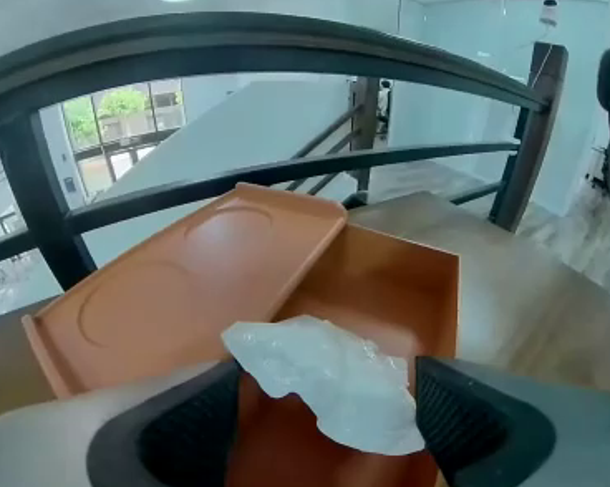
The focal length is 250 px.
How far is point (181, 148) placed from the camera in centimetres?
176.0

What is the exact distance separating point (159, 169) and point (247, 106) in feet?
2.744

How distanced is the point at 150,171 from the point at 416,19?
4.706 meters

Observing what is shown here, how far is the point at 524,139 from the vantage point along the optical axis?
787 mm

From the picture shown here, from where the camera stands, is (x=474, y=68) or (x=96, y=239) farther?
(x=96, y=239)

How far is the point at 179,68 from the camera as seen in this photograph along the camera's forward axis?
0.264 metres

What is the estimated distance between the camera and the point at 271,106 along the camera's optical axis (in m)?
1.946

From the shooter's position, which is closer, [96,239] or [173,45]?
[173,45]

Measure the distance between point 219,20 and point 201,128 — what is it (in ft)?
5.859

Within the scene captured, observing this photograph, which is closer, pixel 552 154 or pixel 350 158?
pixel 350 158

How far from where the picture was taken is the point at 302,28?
0.939 feet

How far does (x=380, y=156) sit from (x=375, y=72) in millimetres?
180

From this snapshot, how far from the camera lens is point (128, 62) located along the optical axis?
229 mm

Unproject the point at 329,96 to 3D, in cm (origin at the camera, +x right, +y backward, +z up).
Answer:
(20.1, -211.8, 135.9)

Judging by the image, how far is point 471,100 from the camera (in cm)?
291.7

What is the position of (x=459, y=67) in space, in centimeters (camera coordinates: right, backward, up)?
(33.8, -43.1, 40.1)

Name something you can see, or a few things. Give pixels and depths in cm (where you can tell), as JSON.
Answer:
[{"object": "orange box", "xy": [380, 292]}, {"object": "dark railing", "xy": [299, 43], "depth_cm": 29.7}]

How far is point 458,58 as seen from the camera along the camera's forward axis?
41.6 cm
